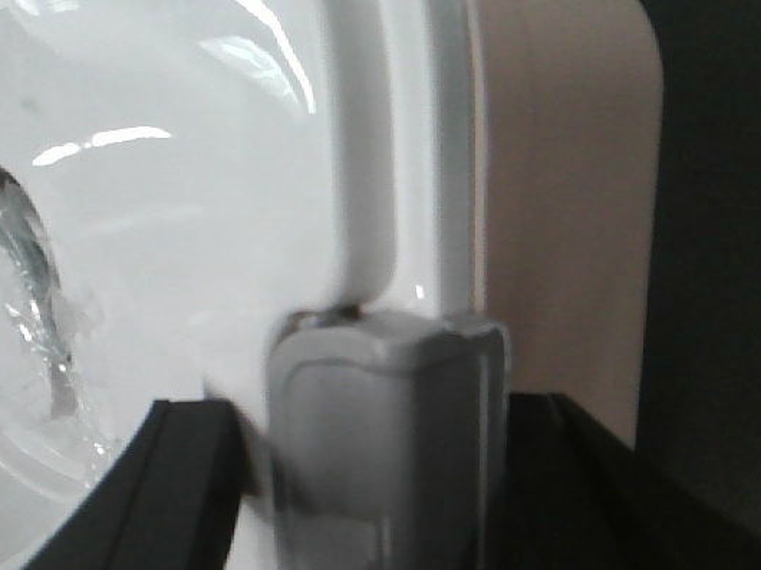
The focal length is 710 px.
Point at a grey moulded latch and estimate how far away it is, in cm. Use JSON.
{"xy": [388, 401], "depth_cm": 8.2}
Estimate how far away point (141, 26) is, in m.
0.097
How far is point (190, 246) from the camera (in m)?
0.106
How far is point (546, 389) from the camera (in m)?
0.120
